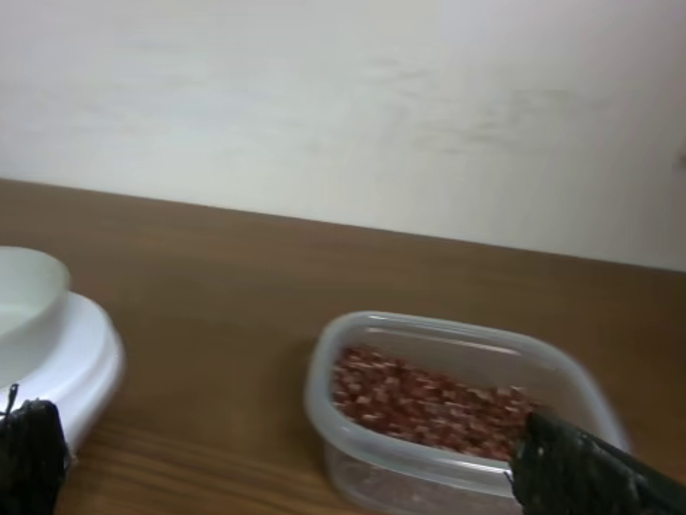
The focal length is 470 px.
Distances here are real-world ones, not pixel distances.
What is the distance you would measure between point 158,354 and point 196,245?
19.3 cm

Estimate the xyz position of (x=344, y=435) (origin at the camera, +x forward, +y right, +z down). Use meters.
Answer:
(0.230, 0.000, 0.087)

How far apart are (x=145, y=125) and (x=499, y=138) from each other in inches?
17.31

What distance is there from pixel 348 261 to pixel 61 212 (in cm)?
37.4

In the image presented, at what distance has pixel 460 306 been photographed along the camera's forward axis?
1.581 ft

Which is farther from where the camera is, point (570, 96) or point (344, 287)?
point (570, 96)

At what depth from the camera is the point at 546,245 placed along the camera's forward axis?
0.612 metres

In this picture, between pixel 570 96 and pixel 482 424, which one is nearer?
pixel 482 424

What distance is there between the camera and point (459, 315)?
1.534 ft

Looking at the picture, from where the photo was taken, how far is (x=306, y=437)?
314mm

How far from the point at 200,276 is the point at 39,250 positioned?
187 mm

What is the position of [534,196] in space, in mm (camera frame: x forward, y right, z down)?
(583, 225, -72)

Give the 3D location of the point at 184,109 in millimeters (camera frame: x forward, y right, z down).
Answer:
(580, -201, -188)

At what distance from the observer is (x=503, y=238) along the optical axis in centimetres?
61.4

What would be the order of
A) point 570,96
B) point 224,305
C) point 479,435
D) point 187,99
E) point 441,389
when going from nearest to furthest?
point 479,435, point 441,389, point 224,305, point 570,96, point 187,99

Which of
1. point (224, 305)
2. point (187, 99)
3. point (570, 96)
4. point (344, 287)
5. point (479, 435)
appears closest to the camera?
point (479, 435)

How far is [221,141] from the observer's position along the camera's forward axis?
0.594 meters

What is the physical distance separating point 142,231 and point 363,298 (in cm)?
28.3

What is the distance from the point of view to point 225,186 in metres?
0.623

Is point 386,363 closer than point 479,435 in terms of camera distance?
No

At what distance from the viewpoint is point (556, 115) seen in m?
0.537

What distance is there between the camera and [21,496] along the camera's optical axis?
76mm

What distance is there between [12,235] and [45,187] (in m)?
0.163
